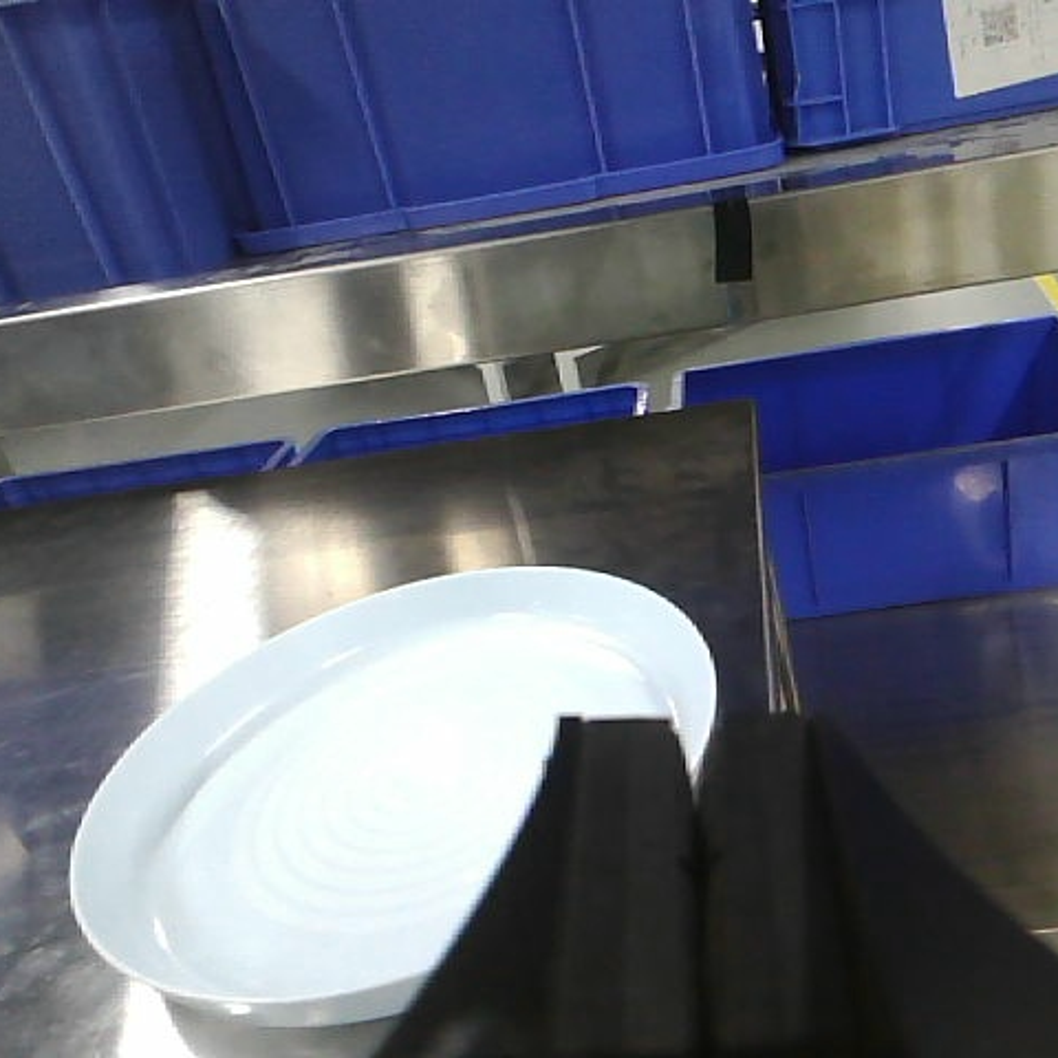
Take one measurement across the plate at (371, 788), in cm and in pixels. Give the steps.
True size ~ 18.1 cm
Endpoints: (137, 979), (626, 582)
Size in the image = sqrt((626 - 137)**2 + (979 - 582)**2) = 630 px
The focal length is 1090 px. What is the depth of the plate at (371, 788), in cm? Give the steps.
Distance = focal length * true size / size in the image = 1090 * 18.1 / 630 = 31.3 cm
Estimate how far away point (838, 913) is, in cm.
8.5
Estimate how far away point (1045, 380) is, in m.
1.37
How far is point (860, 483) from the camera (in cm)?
107.1
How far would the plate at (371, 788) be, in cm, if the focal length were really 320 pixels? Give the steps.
Distance = focal length * true size / size in the image = 320 * 18.1 / 630 = 9.2 cm
